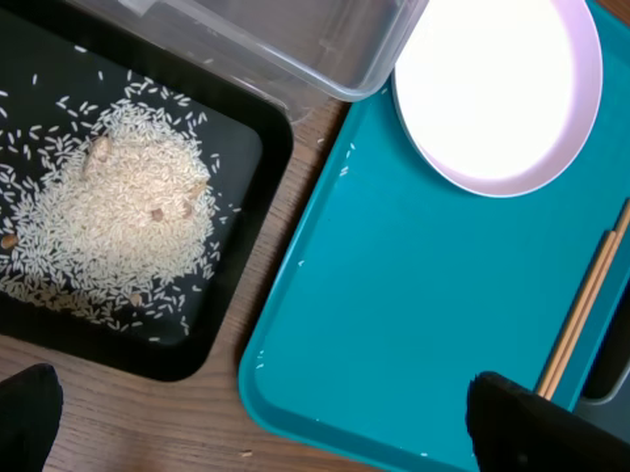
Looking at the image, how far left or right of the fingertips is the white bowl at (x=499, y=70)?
Best guess: 0.189 meters to the right.

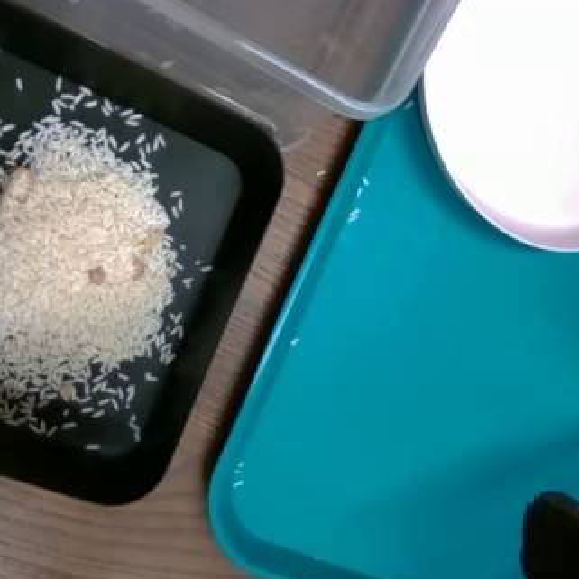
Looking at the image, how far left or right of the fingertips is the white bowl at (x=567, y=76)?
Best guess: 0.189 meters to the right.

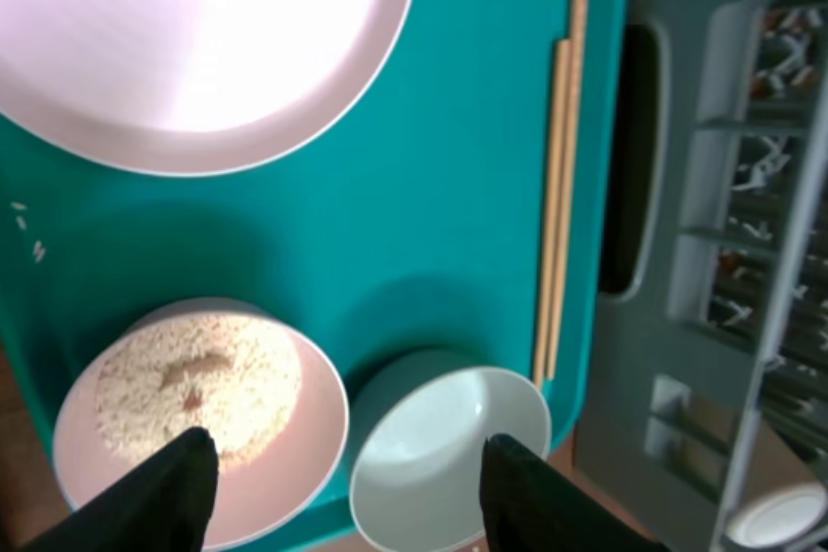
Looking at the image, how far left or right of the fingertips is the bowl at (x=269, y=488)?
Best guess: 0.039 meters to the left.

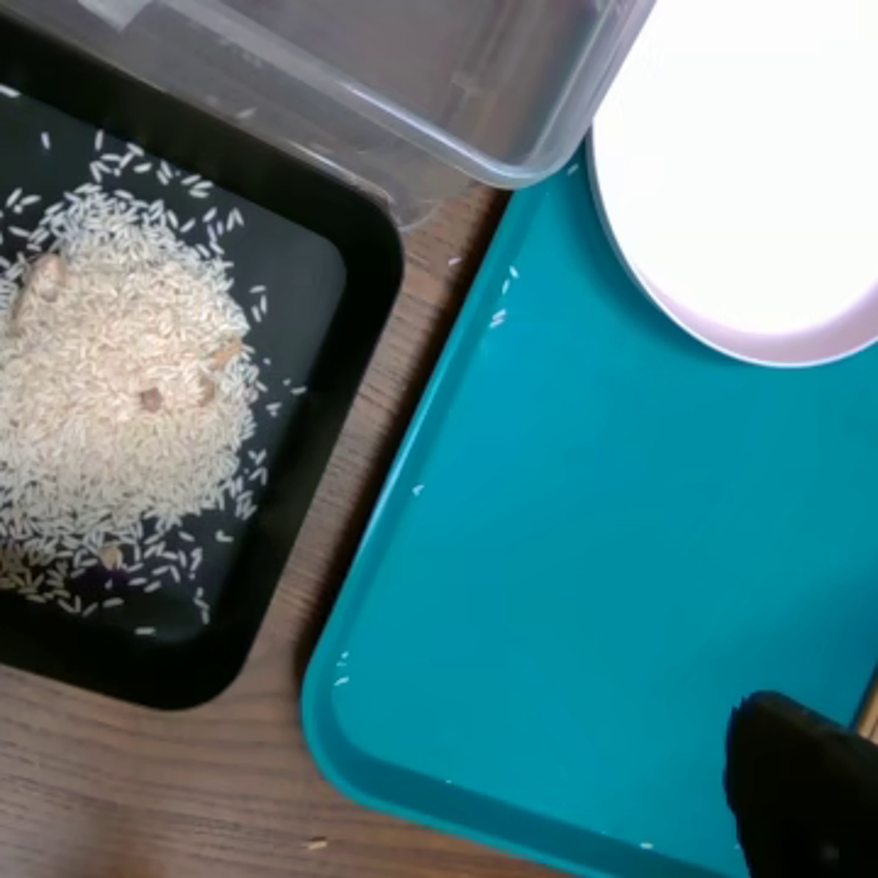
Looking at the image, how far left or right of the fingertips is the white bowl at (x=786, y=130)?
Best guess: 0.189 meters to the right.

